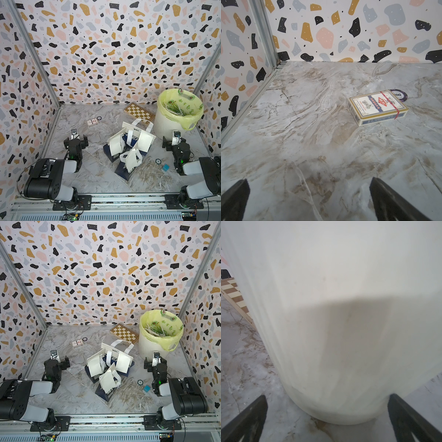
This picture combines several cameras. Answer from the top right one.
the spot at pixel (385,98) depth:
26.8 centimetres
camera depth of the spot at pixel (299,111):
26.6 centimetres
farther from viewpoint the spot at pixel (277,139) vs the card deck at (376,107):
the card deck at (376,107)
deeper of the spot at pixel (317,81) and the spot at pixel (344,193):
the spot at pixel (317,81)
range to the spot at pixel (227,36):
27.8 centimetres
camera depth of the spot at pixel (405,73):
36.2 centimetres
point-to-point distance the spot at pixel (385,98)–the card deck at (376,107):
3.1 centimetres
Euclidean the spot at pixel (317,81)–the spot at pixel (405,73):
22.8 centimetres
